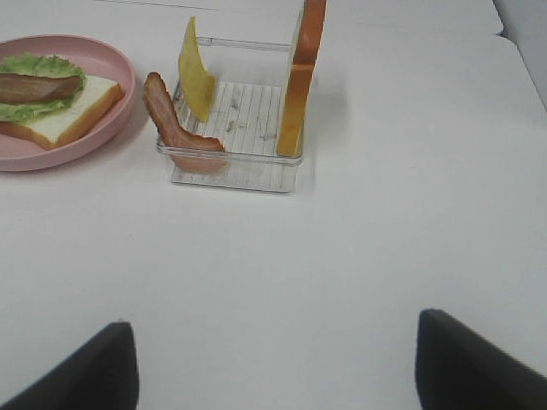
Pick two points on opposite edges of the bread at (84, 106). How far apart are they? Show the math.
Real span ≈ 11.3 cm
Endpoints: (18, 137), (121, 89)
Apparent span = √((121 − 18)² + (137 − 89)²) = 114 px
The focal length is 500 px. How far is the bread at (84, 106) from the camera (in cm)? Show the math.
Distance = focal length × real span / apparent span = 500 × 11.3 / 114 = 49.6 cm
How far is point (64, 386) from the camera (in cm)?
8.7
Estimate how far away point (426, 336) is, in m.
0.113
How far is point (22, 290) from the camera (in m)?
0.391
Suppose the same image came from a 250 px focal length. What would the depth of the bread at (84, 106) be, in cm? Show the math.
Distance = focal length × real span / apparent span = 250 × 11.3 / 114 = 24.8 cm
